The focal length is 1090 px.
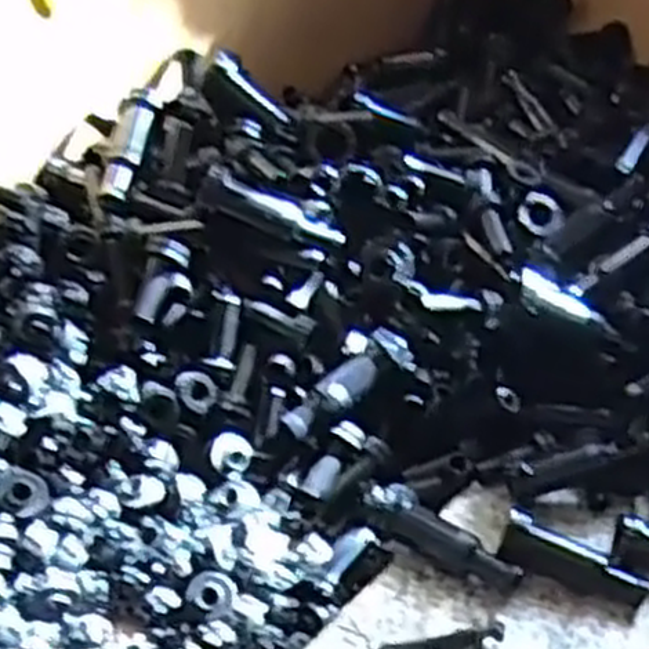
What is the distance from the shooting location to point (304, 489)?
49.9 cm

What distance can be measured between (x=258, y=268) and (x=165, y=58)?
134 millimetres

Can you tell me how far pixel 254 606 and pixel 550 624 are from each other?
0.402ft

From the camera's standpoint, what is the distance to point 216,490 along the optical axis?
1.587 feet

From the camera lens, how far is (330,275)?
0.544m

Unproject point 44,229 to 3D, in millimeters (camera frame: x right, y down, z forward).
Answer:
(-125, -41, 525)

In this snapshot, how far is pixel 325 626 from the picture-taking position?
433mm

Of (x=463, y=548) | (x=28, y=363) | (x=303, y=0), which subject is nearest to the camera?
(x=463, y=548)

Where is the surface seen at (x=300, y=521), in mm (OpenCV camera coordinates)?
(-11, 90, 496)

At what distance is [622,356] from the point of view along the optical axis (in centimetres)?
49.7

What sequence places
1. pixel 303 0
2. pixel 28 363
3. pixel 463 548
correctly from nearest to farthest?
pixel 463 548 < pixel 28 363 < pixel 303 0

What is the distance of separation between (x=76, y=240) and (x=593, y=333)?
242mm

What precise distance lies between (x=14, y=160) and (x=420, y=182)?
19.1cm

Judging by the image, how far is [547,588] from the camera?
0.442 m

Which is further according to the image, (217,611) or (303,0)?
(303,0)

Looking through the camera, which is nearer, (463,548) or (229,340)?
(463,548)

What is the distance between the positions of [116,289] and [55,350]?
4.1cm

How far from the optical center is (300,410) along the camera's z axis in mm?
501

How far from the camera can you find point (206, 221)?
1.745 ft

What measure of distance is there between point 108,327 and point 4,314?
44 millimetres

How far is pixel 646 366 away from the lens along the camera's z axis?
49.3 centimetres

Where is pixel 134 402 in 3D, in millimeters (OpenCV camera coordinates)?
(-83, 36, 498)
